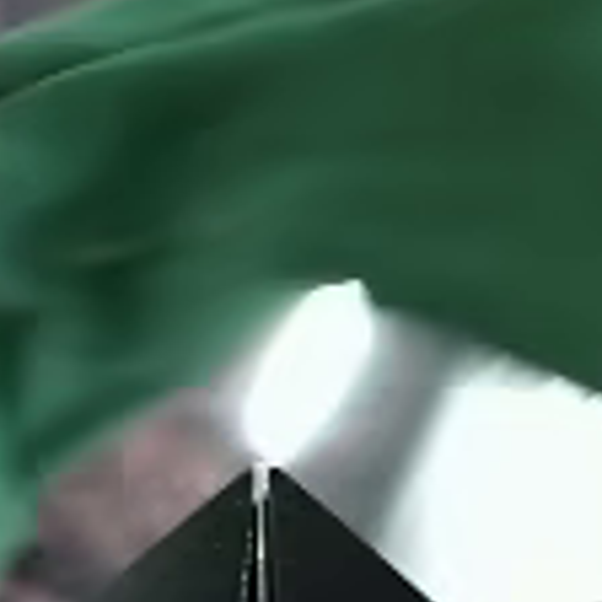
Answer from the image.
How far is the surface at [196, 421] from me, looking through this camera in centimeters? Leave out the unit. -> 47.7
How far is the surface at [459, 583] from me, looking through this camera in centimeters? Leave out the unit. -> 65.8
How far is the surface at [454, 534] from me, looking through this camera in centimeters? Leave out the unit. -> 65.8
How far is the surface at [481, 502] from me, looking through this camera in centimeters? Leave out the unit. -> 68.2
How far is the surface at [427, 502] from me, looking through this camera in centimeters? Leave out the unit. -> 64.0
How far is the surface at [233, 378] from me, looking through this camera in centimeters? Leave out the unit. -> 49.4
How far off is the surface at [567, 593] from whoever took this picture in centimeters? Leave out the unit. -> 73.0
what is distance between the surface at [454, 534] and the surface at [196, 421]
Answer in centimeters. Leave out the unit. -> 22.7
